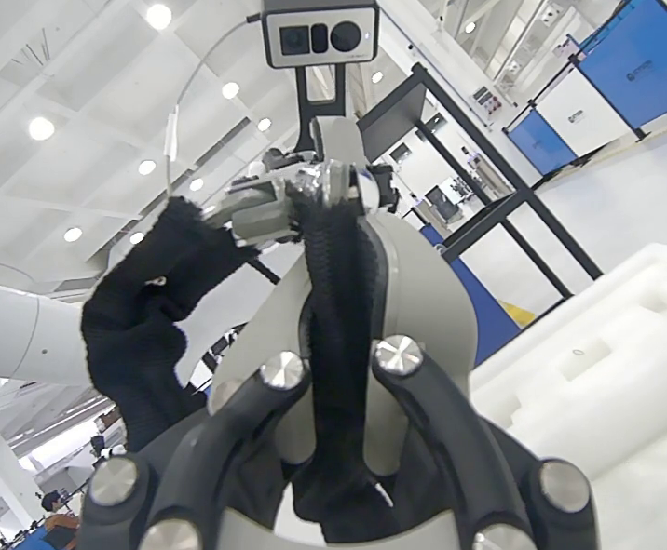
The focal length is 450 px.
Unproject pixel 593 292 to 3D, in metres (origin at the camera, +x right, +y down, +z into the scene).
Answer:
(0.274, 0.020, 0.457)

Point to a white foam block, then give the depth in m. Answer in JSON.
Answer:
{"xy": [649, 336], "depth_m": 0.341}

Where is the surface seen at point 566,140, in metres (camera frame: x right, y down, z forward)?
(2.352, -1.359, 4.319)

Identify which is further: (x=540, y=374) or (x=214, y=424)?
(x=540, y=374)

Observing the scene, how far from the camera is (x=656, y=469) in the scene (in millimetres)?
281

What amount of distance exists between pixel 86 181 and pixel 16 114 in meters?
1.467

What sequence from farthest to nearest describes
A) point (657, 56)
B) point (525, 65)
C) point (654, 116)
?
point (525, 65)
point (654, 116)
point (657, 56)

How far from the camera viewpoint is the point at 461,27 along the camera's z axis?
5.701 m

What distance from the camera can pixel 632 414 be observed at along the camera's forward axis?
300 millimetres

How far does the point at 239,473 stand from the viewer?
81 millimetres

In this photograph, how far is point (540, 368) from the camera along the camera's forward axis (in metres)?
0.428

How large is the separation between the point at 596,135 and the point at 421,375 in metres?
4.760

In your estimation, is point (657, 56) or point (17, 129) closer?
point (657, 56)

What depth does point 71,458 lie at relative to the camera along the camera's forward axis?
584.8 centimetres

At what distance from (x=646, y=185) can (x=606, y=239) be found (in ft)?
2.171

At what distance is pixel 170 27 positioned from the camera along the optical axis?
480.8cm

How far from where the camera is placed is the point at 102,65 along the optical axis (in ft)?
15.353

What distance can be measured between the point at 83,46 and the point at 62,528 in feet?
15.455
